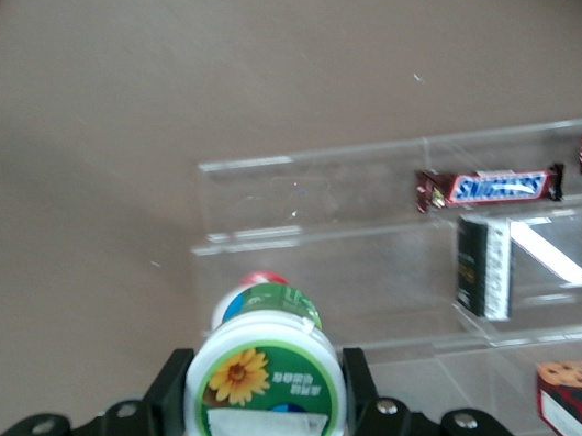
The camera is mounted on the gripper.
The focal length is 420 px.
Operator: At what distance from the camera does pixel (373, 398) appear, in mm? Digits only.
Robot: 110
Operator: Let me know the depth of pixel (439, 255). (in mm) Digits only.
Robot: 443
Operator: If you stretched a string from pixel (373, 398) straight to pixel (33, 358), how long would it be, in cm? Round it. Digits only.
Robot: 49
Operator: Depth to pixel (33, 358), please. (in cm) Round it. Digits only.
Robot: 47
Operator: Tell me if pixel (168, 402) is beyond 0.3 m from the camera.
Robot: nope
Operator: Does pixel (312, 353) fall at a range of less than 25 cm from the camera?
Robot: yep
